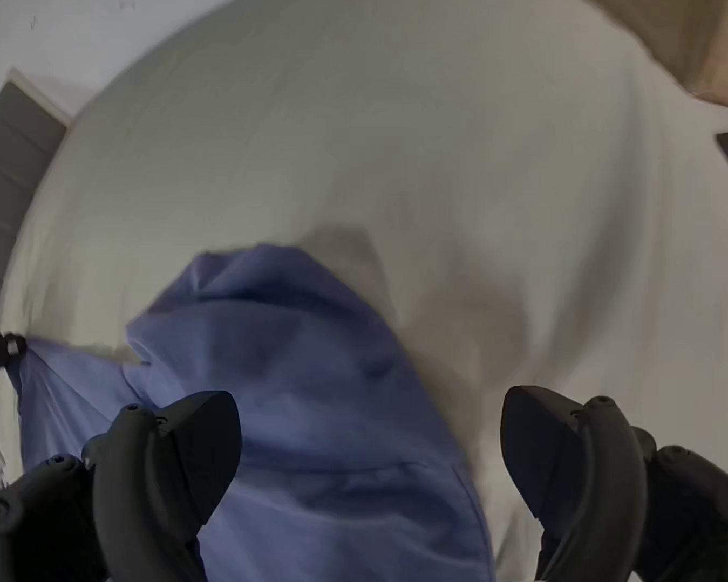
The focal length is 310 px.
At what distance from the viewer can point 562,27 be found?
0.556ft

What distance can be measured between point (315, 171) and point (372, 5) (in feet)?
0.842

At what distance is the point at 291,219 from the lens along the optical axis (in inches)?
7.11

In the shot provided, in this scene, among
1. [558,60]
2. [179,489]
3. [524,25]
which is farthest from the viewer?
[524,25]

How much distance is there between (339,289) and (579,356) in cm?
12.0

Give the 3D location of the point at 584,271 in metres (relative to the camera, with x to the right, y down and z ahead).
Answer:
(0.106, -0.007, 0.124)

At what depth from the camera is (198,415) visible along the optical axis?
8.2cm

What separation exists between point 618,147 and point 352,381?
0.673 ft

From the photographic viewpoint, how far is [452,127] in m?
0.168

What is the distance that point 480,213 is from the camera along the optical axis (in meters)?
0.148

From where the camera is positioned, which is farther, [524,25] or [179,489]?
[524,25]

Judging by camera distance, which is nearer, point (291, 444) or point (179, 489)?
point (179, 489)

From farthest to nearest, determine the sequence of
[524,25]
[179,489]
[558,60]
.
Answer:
[524,25] > [558,60] > [179,489]

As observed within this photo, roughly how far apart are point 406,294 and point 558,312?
0.241ft

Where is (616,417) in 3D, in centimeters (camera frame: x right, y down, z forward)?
(6.8, 3.7, 6.1)

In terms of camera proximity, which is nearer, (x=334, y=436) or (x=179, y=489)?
(x=179, y=489)

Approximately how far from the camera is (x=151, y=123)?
0.304 metres

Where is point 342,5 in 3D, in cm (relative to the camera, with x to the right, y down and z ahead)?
(-2.7, -34.9, 26.6)

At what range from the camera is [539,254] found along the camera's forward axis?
0.133 meters

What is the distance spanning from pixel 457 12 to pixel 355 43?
0.362ft

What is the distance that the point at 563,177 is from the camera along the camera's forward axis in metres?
0.139

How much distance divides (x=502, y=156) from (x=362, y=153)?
8.6 centimetres

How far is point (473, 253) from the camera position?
14.3cm
